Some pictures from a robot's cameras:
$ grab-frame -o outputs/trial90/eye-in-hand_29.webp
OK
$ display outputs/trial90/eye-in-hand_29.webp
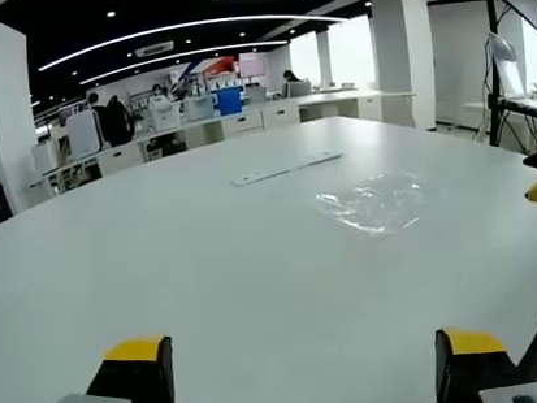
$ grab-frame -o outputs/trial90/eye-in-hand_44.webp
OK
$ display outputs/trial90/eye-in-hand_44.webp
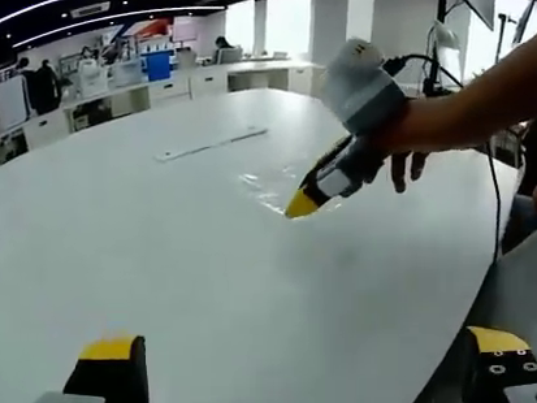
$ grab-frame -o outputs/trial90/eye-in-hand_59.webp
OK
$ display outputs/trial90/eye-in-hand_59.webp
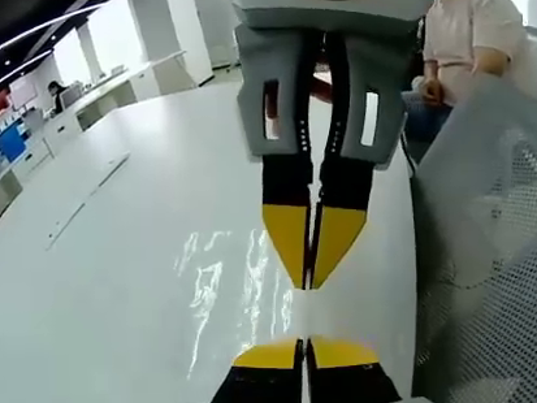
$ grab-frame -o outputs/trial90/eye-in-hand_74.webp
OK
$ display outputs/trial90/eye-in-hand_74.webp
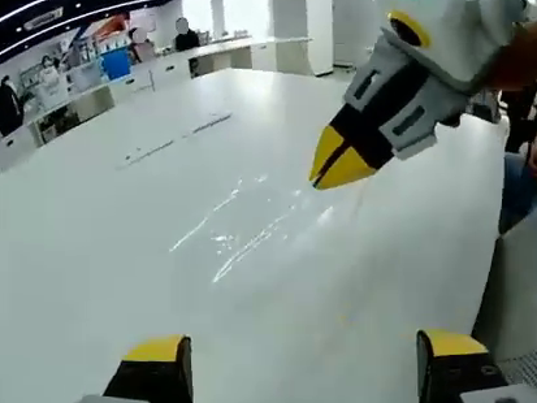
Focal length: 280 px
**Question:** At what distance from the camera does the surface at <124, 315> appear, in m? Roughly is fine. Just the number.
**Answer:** 0.2

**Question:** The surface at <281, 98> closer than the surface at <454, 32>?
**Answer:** no

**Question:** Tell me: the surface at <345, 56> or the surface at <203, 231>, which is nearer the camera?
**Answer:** surface at <203, 231>

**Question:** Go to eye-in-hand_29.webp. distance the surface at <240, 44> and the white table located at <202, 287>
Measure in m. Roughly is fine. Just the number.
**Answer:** 7.2

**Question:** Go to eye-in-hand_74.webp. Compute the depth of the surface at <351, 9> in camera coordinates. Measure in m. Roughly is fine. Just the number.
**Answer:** 3.9

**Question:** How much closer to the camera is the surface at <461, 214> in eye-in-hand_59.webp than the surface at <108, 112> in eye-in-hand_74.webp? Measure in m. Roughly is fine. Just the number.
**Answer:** 0.7

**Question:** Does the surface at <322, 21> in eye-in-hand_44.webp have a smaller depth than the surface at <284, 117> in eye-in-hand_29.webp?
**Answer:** no

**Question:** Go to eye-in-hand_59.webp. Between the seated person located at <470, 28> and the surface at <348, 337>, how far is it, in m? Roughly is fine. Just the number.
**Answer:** 0.9

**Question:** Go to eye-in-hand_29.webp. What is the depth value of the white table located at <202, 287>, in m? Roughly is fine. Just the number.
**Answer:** 0.3

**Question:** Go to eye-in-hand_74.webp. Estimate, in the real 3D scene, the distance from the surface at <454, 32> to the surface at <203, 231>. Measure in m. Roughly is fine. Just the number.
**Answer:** 0.3

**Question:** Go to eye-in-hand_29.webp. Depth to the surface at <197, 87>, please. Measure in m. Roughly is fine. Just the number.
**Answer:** 5.4

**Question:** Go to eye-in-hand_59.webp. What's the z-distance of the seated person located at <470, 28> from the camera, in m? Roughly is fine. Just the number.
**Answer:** 0.5

